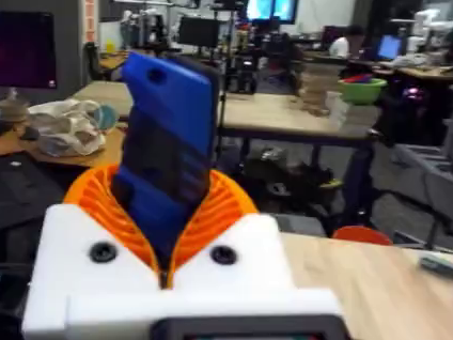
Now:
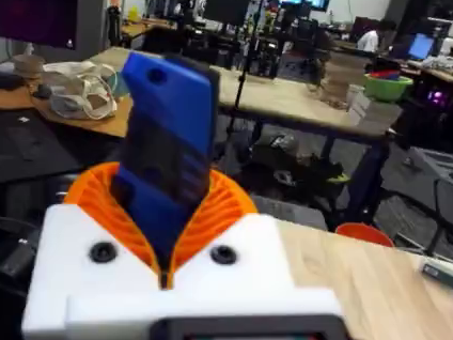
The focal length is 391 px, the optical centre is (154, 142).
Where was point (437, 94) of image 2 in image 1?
[412, 91]
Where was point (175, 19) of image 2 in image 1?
[151, 48]
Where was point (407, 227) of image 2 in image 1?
[405, 223]
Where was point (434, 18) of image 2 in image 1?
[397, 19]
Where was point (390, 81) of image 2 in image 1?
[364, 84]
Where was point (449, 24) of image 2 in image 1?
[412, 23]
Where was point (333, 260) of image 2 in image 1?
[334, 265]
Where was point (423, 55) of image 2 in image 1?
[392, 55]
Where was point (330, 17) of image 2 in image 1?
[300, 29]
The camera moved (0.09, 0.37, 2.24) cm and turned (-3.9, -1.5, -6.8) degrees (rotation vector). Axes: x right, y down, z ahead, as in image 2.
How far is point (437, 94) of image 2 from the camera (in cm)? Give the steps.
Same point in image 1: (412, 91)
Lens distortion: small
With the camera's turn undone = (412, 91) rotated by (3.9, 1.5, 6.8) degrees = (435, 95)
Disparity in x = 435 - 437 = -2 px, too small to triangulate
Depth ≈ 368.4 cm
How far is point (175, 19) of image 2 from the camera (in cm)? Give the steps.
Same point in image 1: (151, 48)
Lens distortion: small
With the camera's turn undone = (151, 48) rotated by (3.9, 1.5, 6.8) degrees = (174, 20)
Disparity in x = 174 - 175 = -1 px, too small to triangulate
Depth ≈ 409.4 cm
